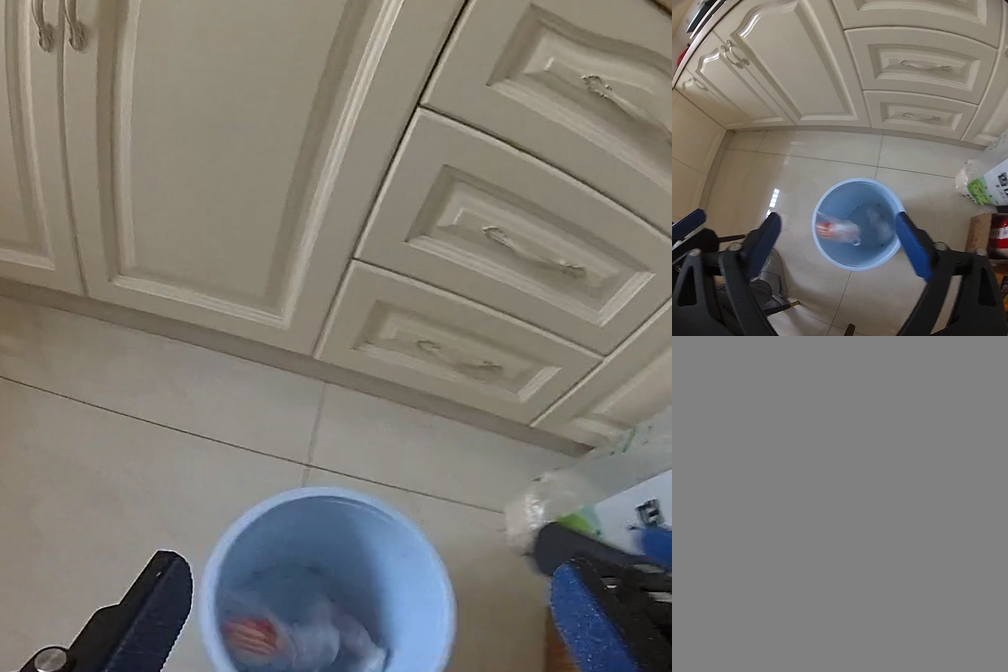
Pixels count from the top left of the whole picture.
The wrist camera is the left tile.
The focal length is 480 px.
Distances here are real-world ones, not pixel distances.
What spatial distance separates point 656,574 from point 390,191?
0.500 m

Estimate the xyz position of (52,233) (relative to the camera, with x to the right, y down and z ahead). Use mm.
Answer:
(-454, -183, 680)

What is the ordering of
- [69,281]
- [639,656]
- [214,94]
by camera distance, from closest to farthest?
1. [639,656]
2. [214,94]
3. [69,281]

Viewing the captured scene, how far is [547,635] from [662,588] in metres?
0.727

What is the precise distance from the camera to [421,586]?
487 mm

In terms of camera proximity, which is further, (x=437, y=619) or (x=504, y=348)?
(x=504, y=348)

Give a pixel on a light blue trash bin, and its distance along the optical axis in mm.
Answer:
(430,569), 476 mm

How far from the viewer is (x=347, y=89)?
45.8 centimetres

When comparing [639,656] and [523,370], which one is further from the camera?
[523,370]

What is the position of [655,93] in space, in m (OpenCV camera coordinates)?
(0.301, -0.257, 0.362)

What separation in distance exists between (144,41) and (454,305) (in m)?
0.519

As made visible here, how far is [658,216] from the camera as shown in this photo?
465mm

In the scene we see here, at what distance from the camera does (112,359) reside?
0.768 meters

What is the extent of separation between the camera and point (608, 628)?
0.068 m

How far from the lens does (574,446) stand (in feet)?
2.894

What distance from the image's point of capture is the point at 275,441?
0.750 m

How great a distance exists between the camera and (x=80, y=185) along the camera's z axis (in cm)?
60.4

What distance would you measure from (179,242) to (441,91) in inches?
16.05
